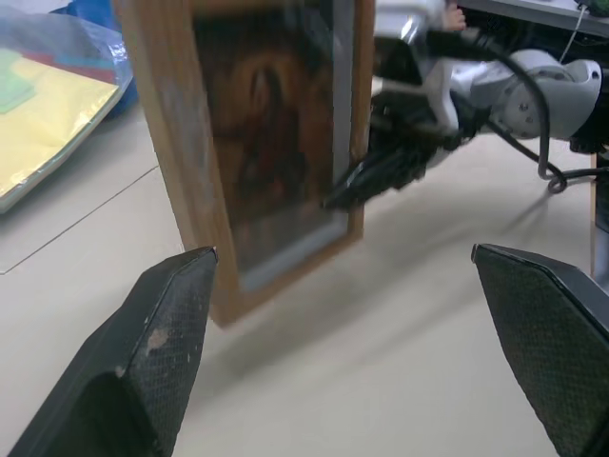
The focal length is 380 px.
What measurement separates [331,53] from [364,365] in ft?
0.61

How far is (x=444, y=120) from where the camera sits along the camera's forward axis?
228mm

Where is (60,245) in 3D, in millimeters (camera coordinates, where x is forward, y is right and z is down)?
(326, -214, 13)

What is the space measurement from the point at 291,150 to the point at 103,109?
0.32m

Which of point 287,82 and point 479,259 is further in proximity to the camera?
point 287,82

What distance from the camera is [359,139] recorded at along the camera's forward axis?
22.0cm

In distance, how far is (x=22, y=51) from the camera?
471mm

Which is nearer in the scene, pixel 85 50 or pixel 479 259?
pixel 479 259

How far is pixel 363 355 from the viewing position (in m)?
0.25

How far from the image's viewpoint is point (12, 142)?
375 mm

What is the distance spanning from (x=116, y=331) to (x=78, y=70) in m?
0.50

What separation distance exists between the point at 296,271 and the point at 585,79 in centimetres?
25.2

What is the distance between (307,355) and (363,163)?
12.9cm

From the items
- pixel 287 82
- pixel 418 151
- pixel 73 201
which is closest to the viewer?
pixel 287 82

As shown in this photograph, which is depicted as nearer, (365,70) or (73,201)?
(365,70)

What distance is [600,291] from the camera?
0.222ft

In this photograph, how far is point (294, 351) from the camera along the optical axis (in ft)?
0.81

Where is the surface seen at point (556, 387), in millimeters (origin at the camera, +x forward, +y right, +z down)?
(69, 47, 29)

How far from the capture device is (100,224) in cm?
34.5

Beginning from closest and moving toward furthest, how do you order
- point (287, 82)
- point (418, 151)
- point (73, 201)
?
point (287, 82) → point (418, 151) → point (73, 201)

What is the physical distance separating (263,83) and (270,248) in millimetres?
90

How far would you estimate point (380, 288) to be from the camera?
0.933 ft

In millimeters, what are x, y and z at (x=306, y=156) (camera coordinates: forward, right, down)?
(208, 1, -41)
